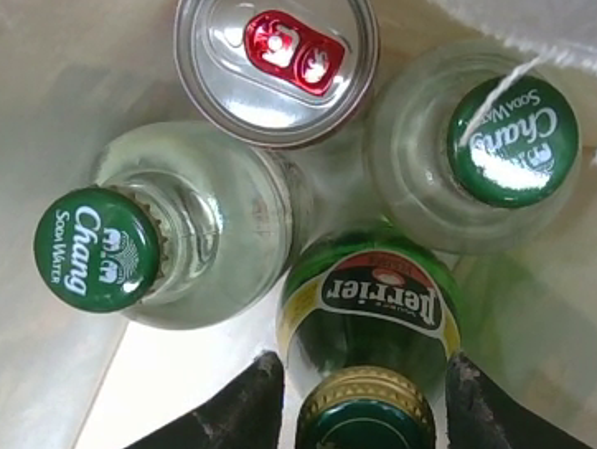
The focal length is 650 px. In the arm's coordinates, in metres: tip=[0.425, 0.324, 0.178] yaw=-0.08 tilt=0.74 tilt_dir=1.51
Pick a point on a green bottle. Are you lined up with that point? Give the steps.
Green bottle: at (365, 326)
Spot straight below the gripper: (362, 367)
Gap right in the image ≈ 0.001 m
Gap up in the image ≈ 0.006 m
Image right, in the arm's axes = (cos(yaw), sin(yaw)) = (cos(-0.08), sin(-0.08)) = (0.997, -0.080)
Image up, in the arm's axes = (-sin(yaw), cos(yaw)) = (0.080, 0.997)
Move = gap right × image right + gap up × image up = 0.001 × (0.997, -0.080) + 0.006 × (0.080, 0.997) = (0.001, 0.006) m
Goal = tip + move = (0.425, 0.324) + (0.001, 0.006) = (0.426, 0.330) m
Length of the move = √(0.001² + 0.006²) = 0.006 m
Lined up (within 0.02 m)? 0.006 < 0.02, so yes
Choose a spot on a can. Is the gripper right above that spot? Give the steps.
Can: at (274, 37)
Spot straight below the gripper: (362, 367)
Gap right in the image ≈ -0.022 m
Gap up in the image ≈ 0.078 m
Image right, in the arm's axes = (cos(yaw), sin(yaw)) = (cos(-0.08), sin(-0.08)) = (0.997, -0.080)
Image up, in the arm's axes = (-sin(yaw), cos(yaw)) = (0.080, 0.997)
Move = gap right × image right + gap up × image up = -0.022 × (0.997, -0.080) + 0.078 × (0.080, 0.997) = (-0.016, 0.080) m
Goal = tip + move = (0.425, 0.324) + (-0.016, 0.080) = (0.409, 0.404) m
Length of the move = √((-0.016)² + 0.080²) = 0.082 m
Lined up (within 0.02 m)? 0.082 ≥ 0.02, so no
